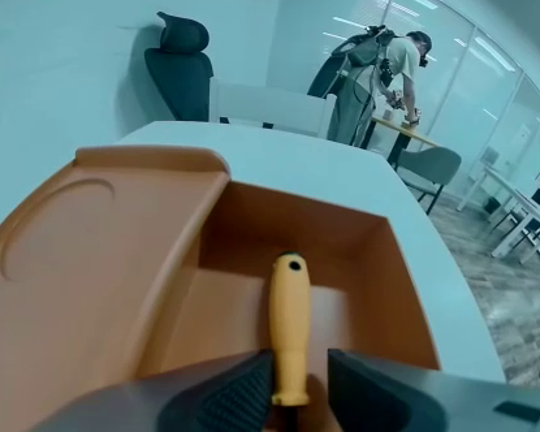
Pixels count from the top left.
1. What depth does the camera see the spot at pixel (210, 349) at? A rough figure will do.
10 centimeters
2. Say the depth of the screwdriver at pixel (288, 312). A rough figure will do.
11 centimeters
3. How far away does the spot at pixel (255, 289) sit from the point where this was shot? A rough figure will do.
14 centimeters
